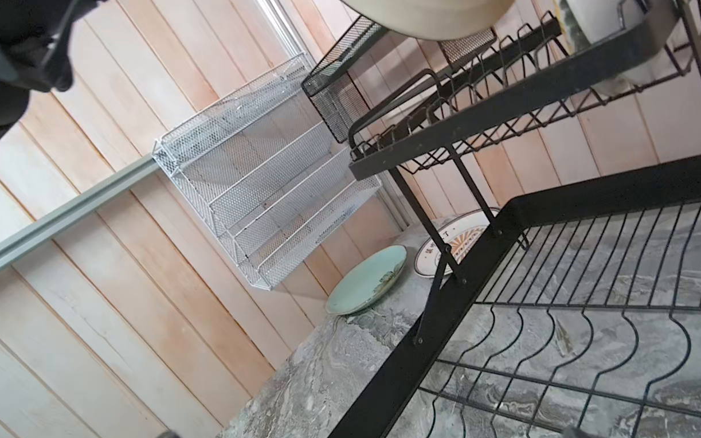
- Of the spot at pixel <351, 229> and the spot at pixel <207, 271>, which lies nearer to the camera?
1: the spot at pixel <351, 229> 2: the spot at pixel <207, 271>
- 2
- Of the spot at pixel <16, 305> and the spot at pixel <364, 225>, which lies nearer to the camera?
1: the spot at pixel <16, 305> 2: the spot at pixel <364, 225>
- 1
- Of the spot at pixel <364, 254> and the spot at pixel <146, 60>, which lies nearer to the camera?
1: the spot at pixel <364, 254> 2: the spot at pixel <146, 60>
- 2
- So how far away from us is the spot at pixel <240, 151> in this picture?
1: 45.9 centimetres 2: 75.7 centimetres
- 2
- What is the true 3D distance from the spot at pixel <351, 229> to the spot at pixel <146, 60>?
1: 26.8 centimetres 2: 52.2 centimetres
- 2
